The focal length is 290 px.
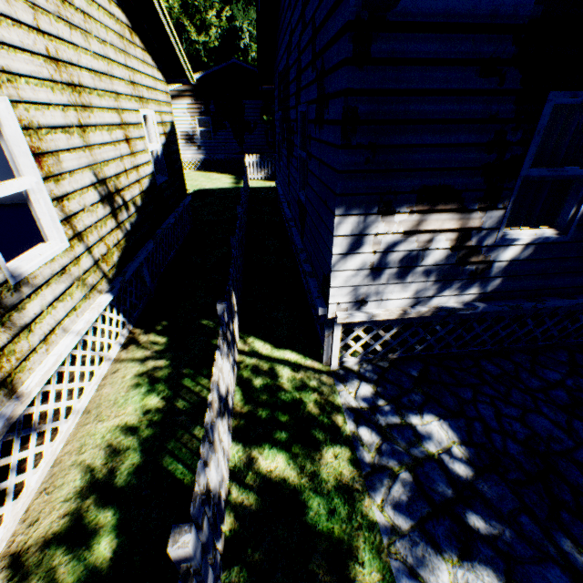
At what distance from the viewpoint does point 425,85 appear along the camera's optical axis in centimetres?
275

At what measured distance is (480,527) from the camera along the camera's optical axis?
9.07ft

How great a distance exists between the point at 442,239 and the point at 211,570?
390 centimetres

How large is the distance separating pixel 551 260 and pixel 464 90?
2639 mm

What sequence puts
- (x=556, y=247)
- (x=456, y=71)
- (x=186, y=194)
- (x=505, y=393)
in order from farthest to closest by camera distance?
(x=186, y=194)
(x=505, y=393)
(x=556, y=247)
(x=456, y=71)

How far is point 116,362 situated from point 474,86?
5867 mm

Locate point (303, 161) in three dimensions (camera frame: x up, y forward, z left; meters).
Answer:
(2.57, 5.77, -0.24)

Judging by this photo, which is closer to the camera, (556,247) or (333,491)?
(333,491)

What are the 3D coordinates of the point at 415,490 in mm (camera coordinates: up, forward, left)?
(-2082, 3049, -1301)

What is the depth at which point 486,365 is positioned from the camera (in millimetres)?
4570

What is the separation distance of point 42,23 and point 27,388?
426 centimetres

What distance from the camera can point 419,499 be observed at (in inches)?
117

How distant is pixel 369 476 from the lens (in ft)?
10.4

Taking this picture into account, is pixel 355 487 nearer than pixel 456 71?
No

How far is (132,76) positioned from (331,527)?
837cm

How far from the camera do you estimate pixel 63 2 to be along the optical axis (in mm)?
3941

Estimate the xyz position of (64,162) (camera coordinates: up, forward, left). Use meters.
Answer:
(1.66, 3.75, 2.93)

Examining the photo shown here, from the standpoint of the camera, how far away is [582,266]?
13.3 ft

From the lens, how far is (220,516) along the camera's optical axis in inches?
104

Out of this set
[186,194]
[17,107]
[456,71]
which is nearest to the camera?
[456,71]

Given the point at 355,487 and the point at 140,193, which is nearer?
the point at 355,487

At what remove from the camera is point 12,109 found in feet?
9.77

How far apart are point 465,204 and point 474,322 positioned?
1977 mm
